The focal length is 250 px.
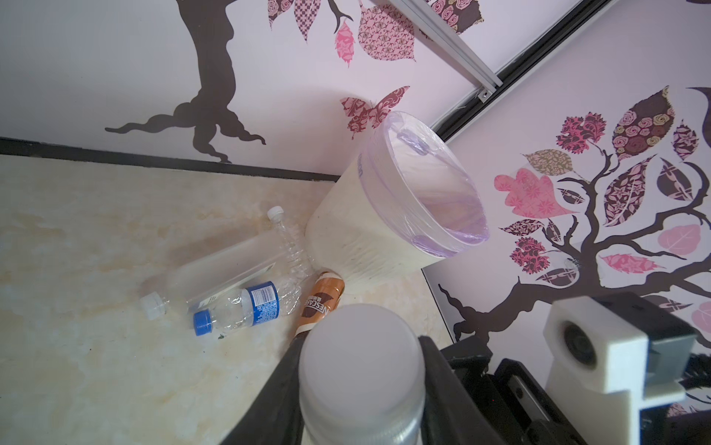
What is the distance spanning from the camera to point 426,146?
532 millimetres

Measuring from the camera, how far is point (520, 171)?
0.634 metres

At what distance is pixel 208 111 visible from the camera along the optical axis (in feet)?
1.467

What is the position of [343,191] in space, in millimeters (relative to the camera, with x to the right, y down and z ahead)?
(-21, -53, 445)

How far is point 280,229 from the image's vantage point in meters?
0.530

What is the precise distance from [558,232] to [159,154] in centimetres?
87.1

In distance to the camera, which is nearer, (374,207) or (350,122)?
(374,207)

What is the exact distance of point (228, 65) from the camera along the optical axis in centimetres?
39.4

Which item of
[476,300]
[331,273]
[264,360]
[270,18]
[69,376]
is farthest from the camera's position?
[476,300]

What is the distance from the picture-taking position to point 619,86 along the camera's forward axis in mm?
497

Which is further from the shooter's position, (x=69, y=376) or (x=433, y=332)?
(x=433, y=332)

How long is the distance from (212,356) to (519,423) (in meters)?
0.383

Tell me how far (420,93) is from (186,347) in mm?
670

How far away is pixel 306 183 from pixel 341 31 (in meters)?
0.330

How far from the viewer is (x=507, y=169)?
655mm

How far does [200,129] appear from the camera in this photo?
468 mm

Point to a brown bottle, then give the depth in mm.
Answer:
(321, 304), 453 mm

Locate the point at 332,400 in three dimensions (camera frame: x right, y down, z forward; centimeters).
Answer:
(-0.6, 4.5, 6.9)
